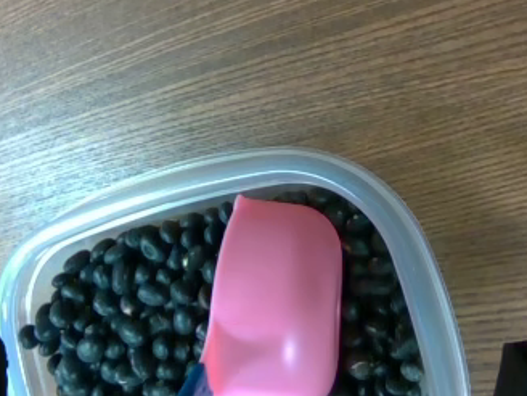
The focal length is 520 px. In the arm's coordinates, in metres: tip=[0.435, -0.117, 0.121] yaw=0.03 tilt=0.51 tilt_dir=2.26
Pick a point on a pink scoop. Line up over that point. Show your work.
Pink scoop: pixel (270, 353)
Where the gripper would land: (337, 273)
Gap right in the picture: about -0.016 m
Gap up in the picture: about -0.022 m
Picture right, in the arm's axes = (cos(yaw), sin(yaw)) = (cos(0.03), sin(0.03)) = (1.000, 0.030)
Picture up, in the arm's axes = (-sin(yaw), cos(yaw)) = (-0.030, 1.000)
Move = gap right * picture right + gap up * picture up = -0.016 * (1.000, 0.030) + (-0.022) * (-0.030, 1.000) = (-0.015, -0.022) m
Target = tip + move = (0.435, -0.117) + (-0.015, -0.022) = (0.420, -0.139) m
Distance to move = sqrt((-0.015)^2 + (-0.022)^2) = 0.027 m
Lined up before moving (within 0.02 m)? 0.027 >= 0.02, so no
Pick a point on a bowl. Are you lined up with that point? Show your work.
Bowl: pixel (203, 182)
Where the gripper would land: (337, 273)
Gap right in the picture: about -0.041 m
Gap up in the picture: about 0.029 m
Picture right, in the arm's axes = (cos(yaw), sin(yaw)) = (cos(0.03), sin(0.03)) = (1.000, 0.030)
Picture up, in the arm's axes = (-sin(yaw), cos(yaw)) = (-0.030, 1.000)
Move = gap right * picture right + gap up * picture up = -0.041 * (1.000, 0.030) + 0.029 * (-0.030, 1.000) = (-0.042, 0.028) m
Target = tip + move = (0.435, -0.117) + (-0.042, 0.028) = (0.393, -0.089) m
Distance to move = sqrt((-0.042)^2 + 0.028^2) = 0.050 m
Lined up (within 0.02 m)? 0.050 >= 0.02, so no
